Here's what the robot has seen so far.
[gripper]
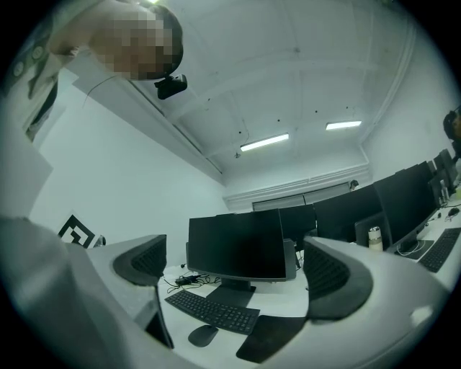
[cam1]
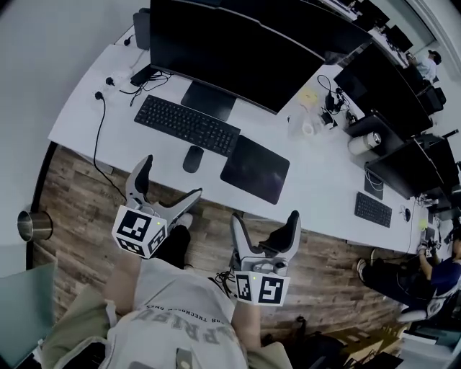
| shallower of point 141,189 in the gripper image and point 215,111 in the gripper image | Point 141,189 in the gripper image. |
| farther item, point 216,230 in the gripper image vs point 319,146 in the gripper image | Point 319,146 in the gripper image. |
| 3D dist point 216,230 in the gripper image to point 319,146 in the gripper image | 4.25m. |
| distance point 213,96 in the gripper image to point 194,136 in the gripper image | 1.34m. |
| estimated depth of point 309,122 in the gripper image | 2.37m. |
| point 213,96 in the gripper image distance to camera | 1.79m. |
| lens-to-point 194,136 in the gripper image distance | 2.88m. |
